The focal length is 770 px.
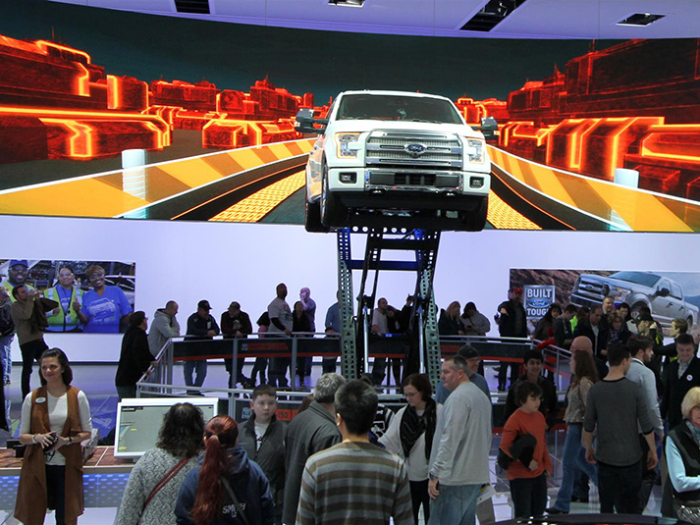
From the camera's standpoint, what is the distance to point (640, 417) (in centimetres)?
596

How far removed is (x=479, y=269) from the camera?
16951mm

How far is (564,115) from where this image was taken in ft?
56.1

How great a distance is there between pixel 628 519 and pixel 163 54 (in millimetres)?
15014

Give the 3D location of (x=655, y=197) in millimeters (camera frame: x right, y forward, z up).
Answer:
(6656, 16886, 1413)

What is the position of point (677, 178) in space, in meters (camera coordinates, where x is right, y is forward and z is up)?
(7.12, 16.82, 1.83)

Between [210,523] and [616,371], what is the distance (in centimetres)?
373

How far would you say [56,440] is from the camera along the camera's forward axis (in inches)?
204

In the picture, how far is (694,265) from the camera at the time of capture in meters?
16.9

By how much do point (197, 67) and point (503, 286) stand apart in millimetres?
8072

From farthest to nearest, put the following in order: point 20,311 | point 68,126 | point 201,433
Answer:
point 68,126
point 20,311
point 201,433

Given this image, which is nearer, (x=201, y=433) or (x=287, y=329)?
(x=201, y=433)

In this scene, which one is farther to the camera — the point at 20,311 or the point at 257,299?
the point at 257,299

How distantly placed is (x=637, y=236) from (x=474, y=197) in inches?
417

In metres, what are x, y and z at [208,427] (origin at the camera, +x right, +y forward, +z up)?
(-0.65, 3.56, -0.76)

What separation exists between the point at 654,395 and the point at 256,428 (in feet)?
11.7

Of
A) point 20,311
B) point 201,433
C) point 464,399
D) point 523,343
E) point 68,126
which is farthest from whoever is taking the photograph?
point 68,126

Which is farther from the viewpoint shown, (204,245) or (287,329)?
(204,245)

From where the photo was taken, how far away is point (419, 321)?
9390 millimetres

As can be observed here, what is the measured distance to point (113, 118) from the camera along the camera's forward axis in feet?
52.0

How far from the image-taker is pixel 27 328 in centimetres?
1092

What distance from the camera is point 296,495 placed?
4.48 meters

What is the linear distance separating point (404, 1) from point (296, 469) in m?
14.2
